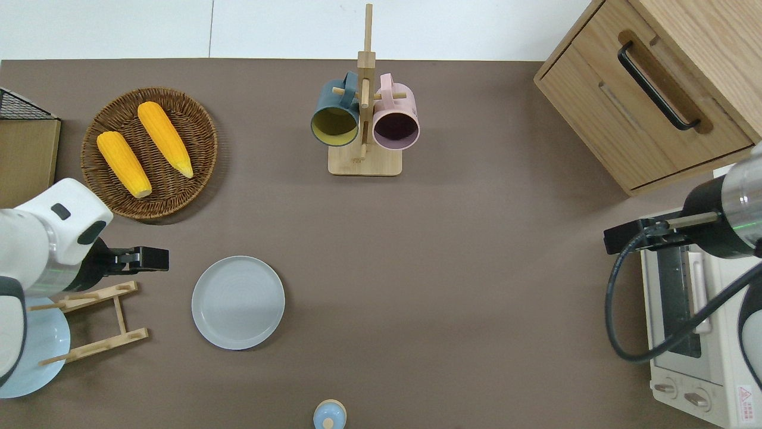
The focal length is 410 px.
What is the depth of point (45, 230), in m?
0.41
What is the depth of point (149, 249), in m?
0.54
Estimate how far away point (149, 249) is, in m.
0.54
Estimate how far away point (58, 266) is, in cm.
41.8
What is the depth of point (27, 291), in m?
0.40
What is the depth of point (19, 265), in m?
0.38
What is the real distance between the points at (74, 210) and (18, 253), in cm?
7.0
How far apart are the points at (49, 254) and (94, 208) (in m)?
0.06
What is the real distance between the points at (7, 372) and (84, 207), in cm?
16.5
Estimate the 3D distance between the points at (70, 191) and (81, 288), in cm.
12.1
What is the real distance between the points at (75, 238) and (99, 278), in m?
0.09
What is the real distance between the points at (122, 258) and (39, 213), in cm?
11.5
